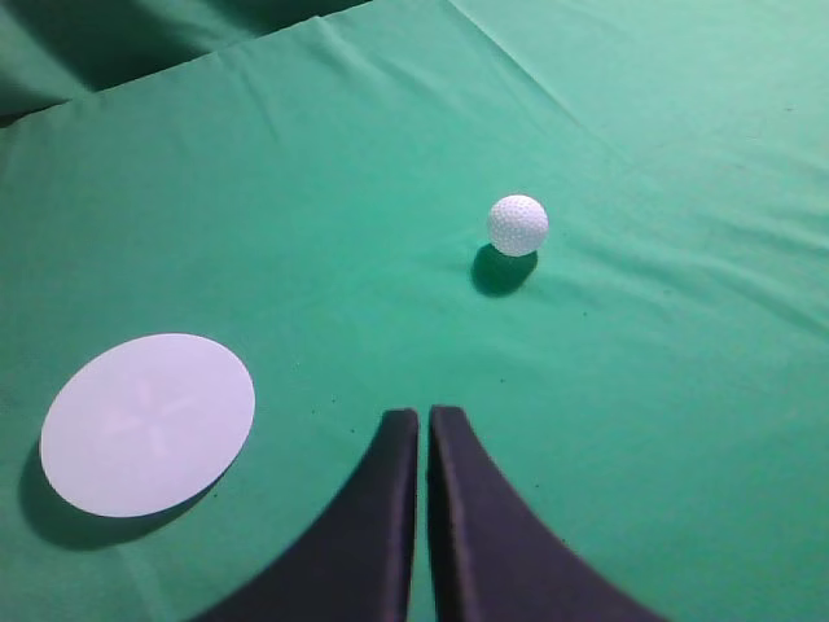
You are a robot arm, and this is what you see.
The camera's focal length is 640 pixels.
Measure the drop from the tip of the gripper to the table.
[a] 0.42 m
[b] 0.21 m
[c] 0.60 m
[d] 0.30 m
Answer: [b] 0.21 m
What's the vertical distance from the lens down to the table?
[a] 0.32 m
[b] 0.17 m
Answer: [a] 0.32 m
